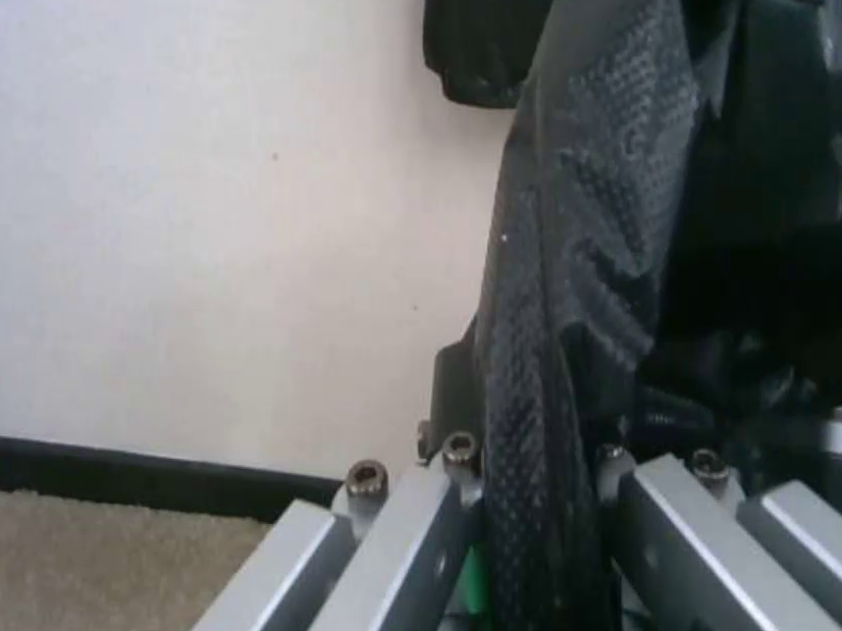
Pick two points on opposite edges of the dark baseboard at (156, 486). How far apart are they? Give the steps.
Physical span ≈ 5.2 cm
Edges: (154, 507), (160, 458)
Span in the image = √((160 − 154)² + (507 − 458)²) = 49 px
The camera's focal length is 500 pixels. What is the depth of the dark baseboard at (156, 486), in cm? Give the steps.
Distance from the camera = focal length × physical span / span in the image = 500 × 5.2 / 49 = 53.1 cm
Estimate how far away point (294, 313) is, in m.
0.471
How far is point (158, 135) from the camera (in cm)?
38.3
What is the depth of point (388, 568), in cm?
7.6
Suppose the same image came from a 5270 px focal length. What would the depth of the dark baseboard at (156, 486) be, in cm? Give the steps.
Distance from the camera = focal length × physical span / span in the image = 5270 × 5.2 / 49 = 559.3 cm
